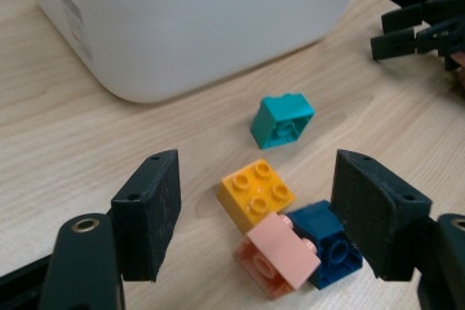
Input: To grab the dark blue brick seen at (327,249), should the gripper move toward the left or right side of the image?
Output: Right.
Input: If the image were rotated 180 degrees, which side of the orange brick seen at (253,193) would the dark blue brick seen at (327,249) be on, right or left?
Output: Left.
Input: If the photo is revealed on screen with an upward wipe, which of the dark blue brick seen at (327,249) or the teal brick seen at (282,119) shows up first?
Output: The dark blue brick.
